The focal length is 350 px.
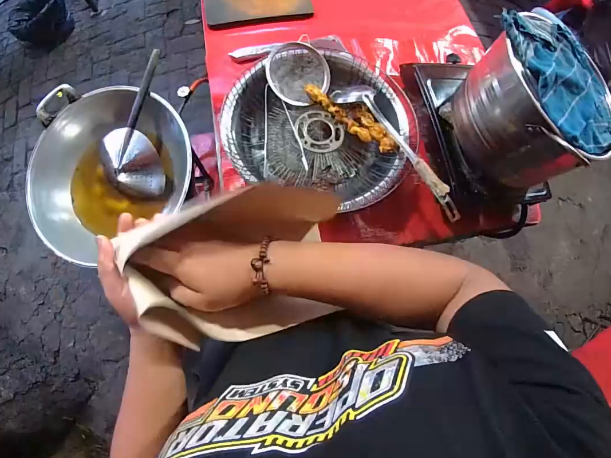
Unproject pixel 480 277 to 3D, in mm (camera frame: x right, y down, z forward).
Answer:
(193, 47, 346)

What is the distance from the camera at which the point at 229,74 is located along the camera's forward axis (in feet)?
2.483

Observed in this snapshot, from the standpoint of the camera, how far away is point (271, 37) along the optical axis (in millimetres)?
783

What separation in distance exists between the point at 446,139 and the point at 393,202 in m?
0.180

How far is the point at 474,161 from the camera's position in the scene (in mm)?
599

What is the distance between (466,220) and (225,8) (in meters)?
0.771

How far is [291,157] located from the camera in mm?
715

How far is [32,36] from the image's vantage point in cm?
129.0

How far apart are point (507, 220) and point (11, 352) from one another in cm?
195.8

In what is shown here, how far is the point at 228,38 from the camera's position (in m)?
0.764

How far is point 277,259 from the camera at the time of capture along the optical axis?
1.198ft

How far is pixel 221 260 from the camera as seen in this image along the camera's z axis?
1.187 ft

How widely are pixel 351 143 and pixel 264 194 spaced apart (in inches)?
12.80

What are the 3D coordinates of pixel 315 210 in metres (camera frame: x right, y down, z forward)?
(0.014, -0.025, 0.480)

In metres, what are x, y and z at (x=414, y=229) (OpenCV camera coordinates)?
(0.231, -0.004, 0.717)

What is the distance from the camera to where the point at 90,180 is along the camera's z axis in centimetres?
80.2

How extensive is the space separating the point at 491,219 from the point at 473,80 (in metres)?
0.325
